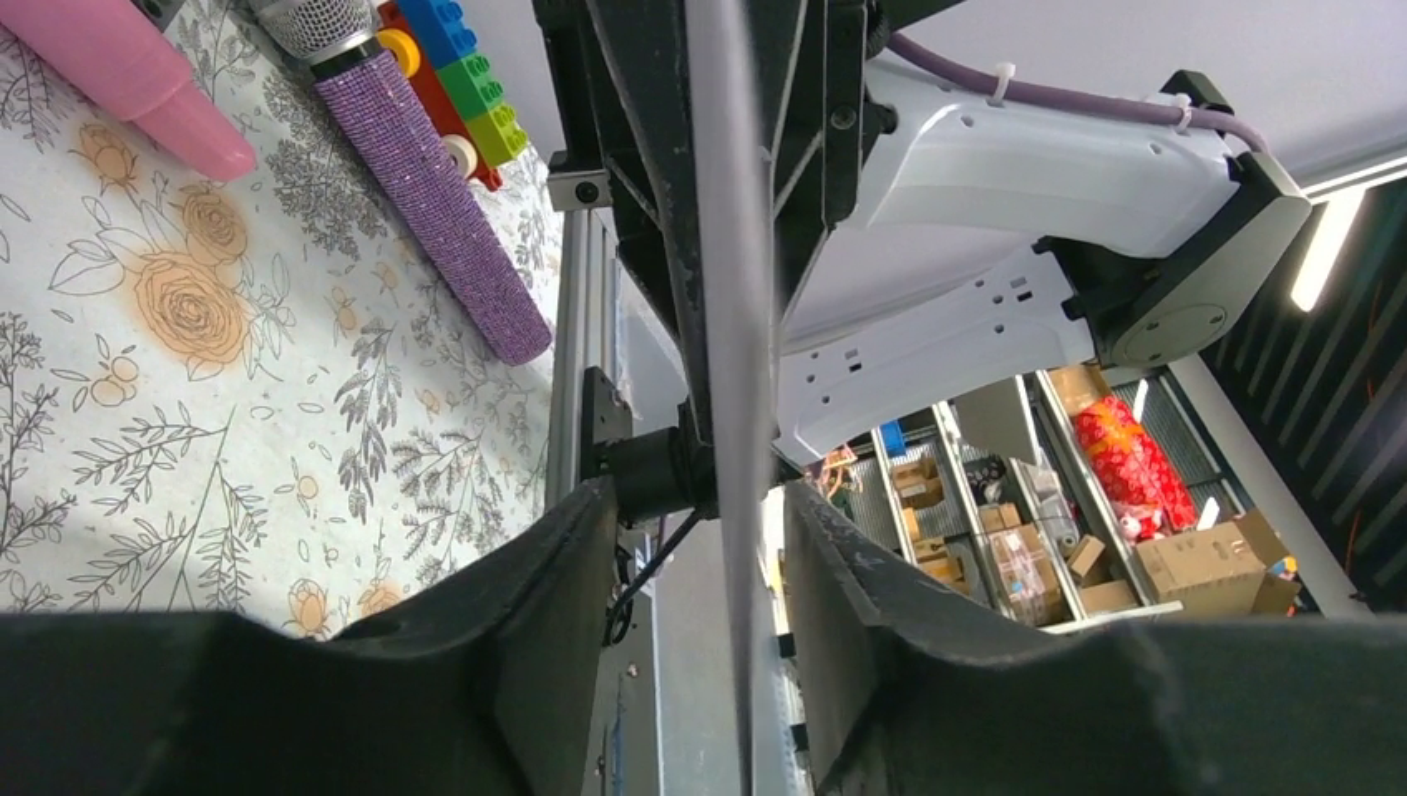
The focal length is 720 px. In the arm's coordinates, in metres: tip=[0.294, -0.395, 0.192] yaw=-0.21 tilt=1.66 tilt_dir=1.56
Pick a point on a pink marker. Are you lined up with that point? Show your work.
Pink marker: pixel (95, 37)
Spot straight below the gripper: (95, 684)
Offset right in the picture ≈ -0.134 m
Offset up in the picture ≈ 0.140 m
Picture right, in the arm's axes = (cos(yaw), sin(yaw)) = (cos(-0.21), sin(-0.21)) = (0.978, -0.208)
Picture up, in the arm's axes = (-sin(yaw), cos(yaw)) = (0.208, 0.978)
Move = offset right · picture right + offset up · picture up = -0.134 · (0.978, -0.208) + 0.140 · (0.208, 0.978) = (-0.102, 0.165) m
New position = tip + move = (0.294, -0.395) + (-0.102, 0.165) = (0.192, -0.230) m
Length of the move = √((-0.102)² + 0.165²) = 0.194 m
Lined up (within 0.02 m)? 0.194 ≥ 0.02, so no
